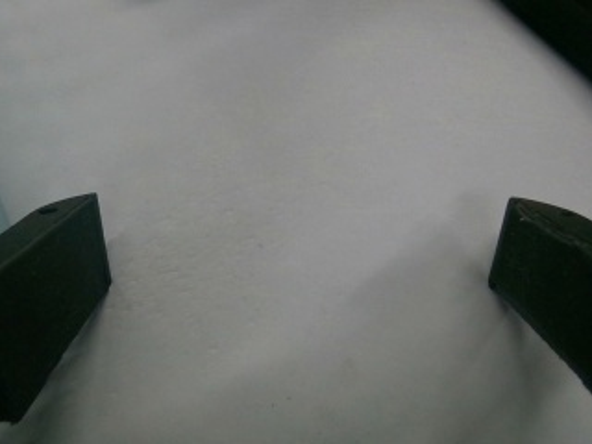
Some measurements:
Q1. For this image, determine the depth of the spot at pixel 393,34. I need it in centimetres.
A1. Looks like 13.2cm.

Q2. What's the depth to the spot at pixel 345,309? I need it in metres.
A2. 0.095m, roughly.

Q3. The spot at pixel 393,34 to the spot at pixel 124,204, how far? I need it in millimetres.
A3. Roughly 100mm in a straight line.

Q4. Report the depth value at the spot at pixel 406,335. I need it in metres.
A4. Somewhere near 0.094m.

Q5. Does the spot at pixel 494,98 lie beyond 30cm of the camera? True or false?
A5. false

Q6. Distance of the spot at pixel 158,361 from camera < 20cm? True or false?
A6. true

